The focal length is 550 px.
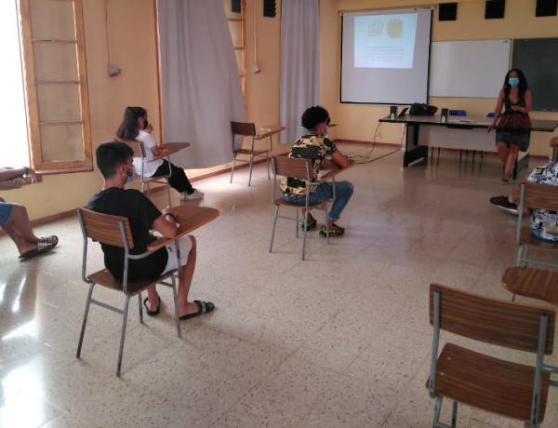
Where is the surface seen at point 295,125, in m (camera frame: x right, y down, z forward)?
(0.26, -1.41, 8.69)

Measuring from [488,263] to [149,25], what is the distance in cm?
422

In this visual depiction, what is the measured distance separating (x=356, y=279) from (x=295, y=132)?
5242 millimetres

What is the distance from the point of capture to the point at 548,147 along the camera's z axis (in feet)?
26.6

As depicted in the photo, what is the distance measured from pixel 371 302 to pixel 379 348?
57 centimetres

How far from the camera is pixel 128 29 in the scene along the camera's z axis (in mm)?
5672

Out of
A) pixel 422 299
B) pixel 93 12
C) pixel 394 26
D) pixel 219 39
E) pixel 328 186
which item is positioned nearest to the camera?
pixel 422 299

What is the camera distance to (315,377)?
2.64m

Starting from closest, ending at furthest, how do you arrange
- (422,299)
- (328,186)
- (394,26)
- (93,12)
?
(422,299) < (328,186) < (93,12) < (394,26)

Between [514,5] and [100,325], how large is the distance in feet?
24.6

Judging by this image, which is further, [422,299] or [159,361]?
[422,299]

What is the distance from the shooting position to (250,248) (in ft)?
14.6

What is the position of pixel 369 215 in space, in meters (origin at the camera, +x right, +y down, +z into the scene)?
(0.89, 0.01, 5.35)

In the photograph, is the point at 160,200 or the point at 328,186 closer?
the point at 328,186

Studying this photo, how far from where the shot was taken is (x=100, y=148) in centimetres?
264

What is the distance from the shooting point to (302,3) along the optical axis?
832cm

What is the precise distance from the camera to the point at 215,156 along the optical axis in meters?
6.70

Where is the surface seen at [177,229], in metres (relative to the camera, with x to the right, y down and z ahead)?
(-0.50, 0.07, 2.67)

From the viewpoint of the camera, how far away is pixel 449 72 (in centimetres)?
870

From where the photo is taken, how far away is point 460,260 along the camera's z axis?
13.6ft

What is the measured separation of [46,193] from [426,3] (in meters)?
6.45

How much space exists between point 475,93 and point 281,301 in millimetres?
6389
